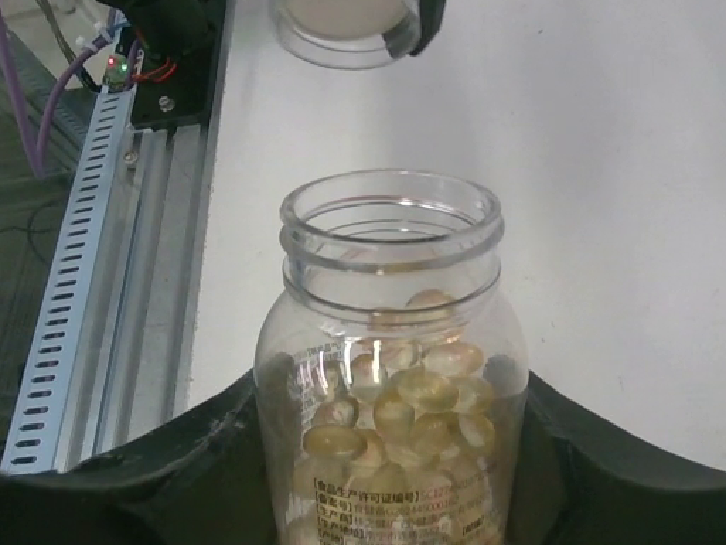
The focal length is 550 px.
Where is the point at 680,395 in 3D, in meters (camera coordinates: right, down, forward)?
(0.179, 0.069, 0.296)

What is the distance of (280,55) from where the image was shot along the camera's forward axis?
0.50m

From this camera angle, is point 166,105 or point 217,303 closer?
point 217,303

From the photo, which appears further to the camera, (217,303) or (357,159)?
(357,159)

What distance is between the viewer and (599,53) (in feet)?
1.40

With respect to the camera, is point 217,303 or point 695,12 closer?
point 217,303

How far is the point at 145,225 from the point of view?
0.44 meters

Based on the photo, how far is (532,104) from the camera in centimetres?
41.6

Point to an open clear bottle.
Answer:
[389, 378]

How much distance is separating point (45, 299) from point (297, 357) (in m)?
0.41

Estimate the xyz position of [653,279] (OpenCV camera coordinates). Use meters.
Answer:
(0.181, 0.004, 0.331)

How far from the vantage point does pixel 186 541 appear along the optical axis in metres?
0.07

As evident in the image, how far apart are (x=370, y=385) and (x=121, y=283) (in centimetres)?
38.5

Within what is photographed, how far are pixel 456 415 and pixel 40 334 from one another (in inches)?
16.30

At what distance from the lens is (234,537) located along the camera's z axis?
0.09 metres

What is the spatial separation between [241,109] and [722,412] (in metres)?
0.41

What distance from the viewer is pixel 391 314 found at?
0.08 metres

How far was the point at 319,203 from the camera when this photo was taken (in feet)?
0.33
